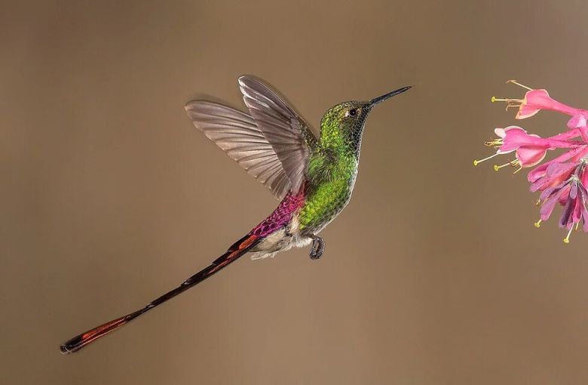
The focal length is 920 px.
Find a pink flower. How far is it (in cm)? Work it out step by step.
Pixel: (523, 146)
Edges: (473, 161), (580, 144)
Apparent span = √((580 - 473)² + (161 - 144)²) = 108 px
Physical span ≈ 3.8 cm
Depth = focal length × physical span / apparent span = 920 × 3.8 / 108 = 32.4 cm
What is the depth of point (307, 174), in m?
0.401
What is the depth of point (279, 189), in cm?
42.8
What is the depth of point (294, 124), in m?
0.393
